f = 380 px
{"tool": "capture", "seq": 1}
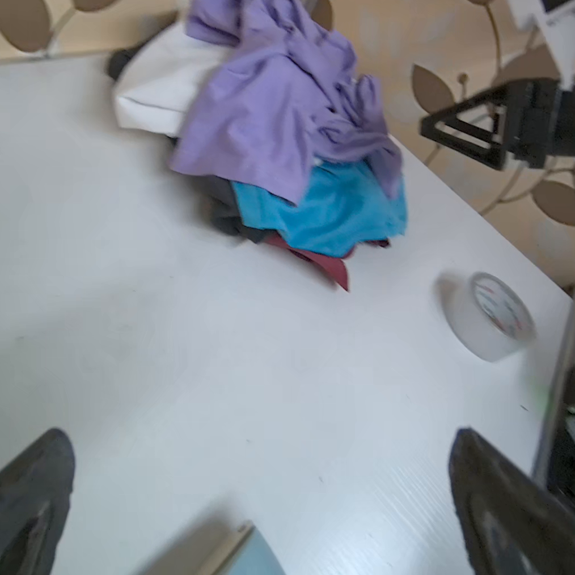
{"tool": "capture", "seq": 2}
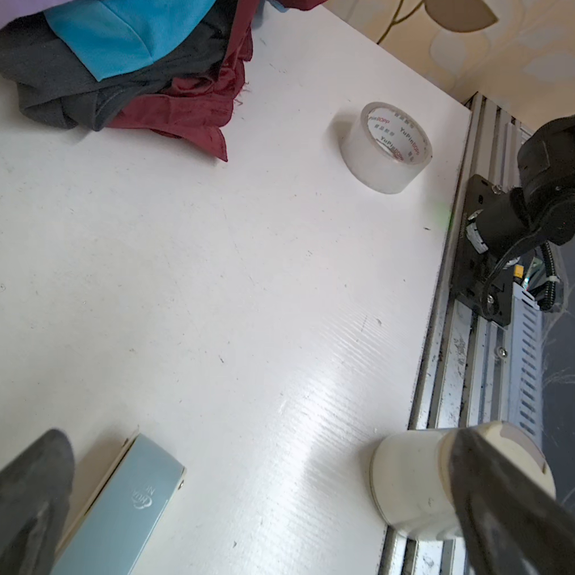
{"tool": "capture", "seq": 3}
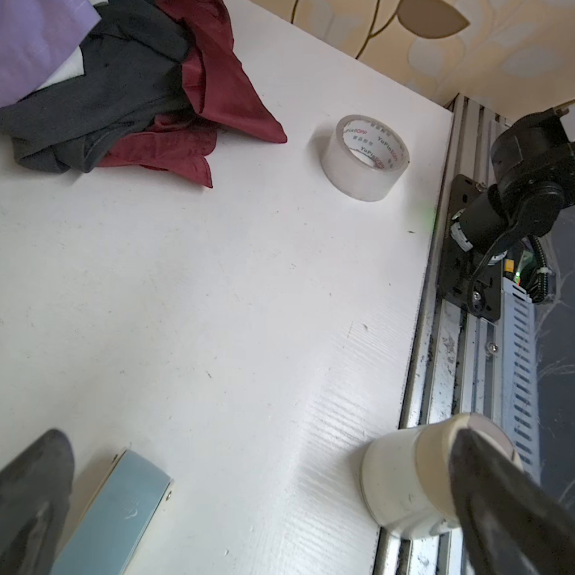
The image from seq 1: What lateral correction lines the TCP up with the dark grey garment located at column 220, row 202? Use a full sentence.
The left-right offset of the dark grey garment located at column 220, row 202 with respect to the end effector is 4.2 cm to the left.

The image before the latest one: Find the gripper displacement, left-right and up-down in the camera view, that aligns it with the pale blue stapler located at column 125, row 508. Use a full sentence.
In the wrist camera view, aligning the jaws with the pale blue stapler located at column 125, row 508 takes a move of 6.9 cm to the left and 11.6 cm down.

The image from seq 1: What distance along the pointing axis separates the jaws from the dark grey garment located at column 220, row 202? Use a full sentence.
The gripper's remaining advance to be level with the dark grey garment located at column 220, row 202 is 31.9 cm.

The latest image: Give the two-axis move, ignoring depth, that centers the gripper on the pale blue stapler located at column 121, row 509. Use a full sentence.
You point straight at the pale blue stapler located at column 121, row 509 after moving 7.8 cm to the left and 13.5 cm down.

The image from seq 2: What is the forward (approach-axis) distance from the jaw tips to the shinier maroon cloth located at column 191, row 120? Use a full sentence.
The remaining forward travel before the fingers are even with the shinier maroon cloth located at column 191, row 120 is 33.2 cm.

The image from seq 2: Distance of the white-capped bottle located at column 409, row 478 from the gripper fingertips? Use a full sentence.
The distance from the fingertips to the white-capped bottle located at column 409, row 478 is 20.8 cm.

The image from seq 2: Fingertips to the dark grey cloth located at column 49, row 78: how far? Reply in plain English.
Distance from the fingertips to the dark grey cloth located at column 49, row 78: 33.0 cm.

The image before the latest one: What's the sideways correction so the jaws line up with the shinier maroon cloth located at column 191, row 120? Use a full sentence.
I need to move sideways to line up with the shinier maroon cloth located at column 191, row 120, and the move is 6.9 cm to the left.

